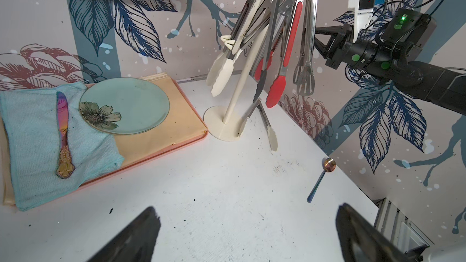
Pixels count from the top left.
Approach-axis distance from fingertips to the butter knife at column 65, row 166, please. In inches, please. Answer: 8.0 inches
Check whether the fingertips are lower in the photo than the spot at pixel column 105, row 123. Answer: yes
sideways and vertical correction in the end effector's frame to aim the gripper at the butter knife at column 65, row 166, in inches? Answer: left: 13.4 inches, down: 6.2 inches
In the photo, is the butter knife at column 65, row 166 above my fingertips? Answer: yes
